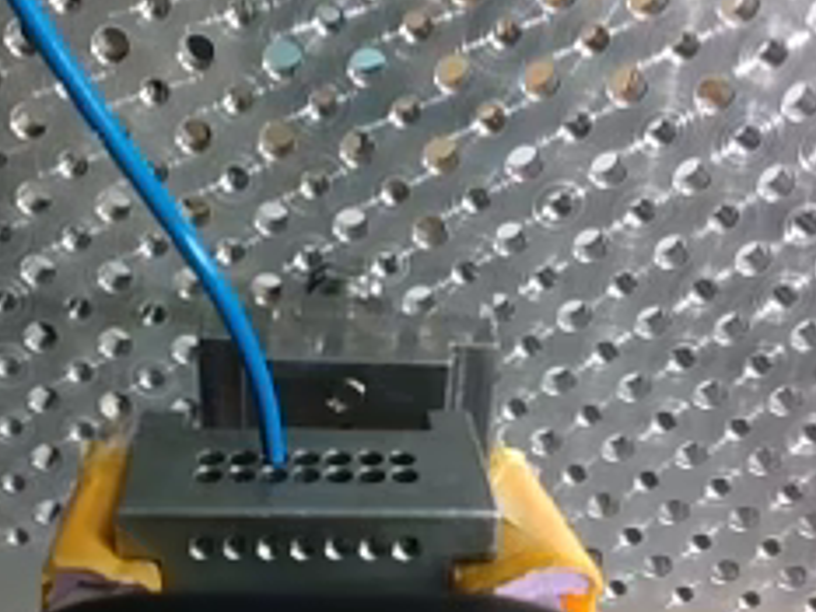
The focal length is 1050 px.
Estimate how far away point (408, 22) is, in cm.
24.2
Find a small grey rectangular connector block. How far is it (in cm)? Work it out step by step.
Pixel: (355, 519)
Edge pixels: (120, 503), (495, 503)
Apparent size = 495 − 120 = 375 px
Real size ≈ 4.1 cm
Distance from the camera = focal length × real size ÷ apparent size = 1050 × 4.1 ÷ 375 = 11.5 cm
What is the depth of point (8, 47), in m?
0.249
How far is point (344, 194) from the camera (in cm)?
26.3
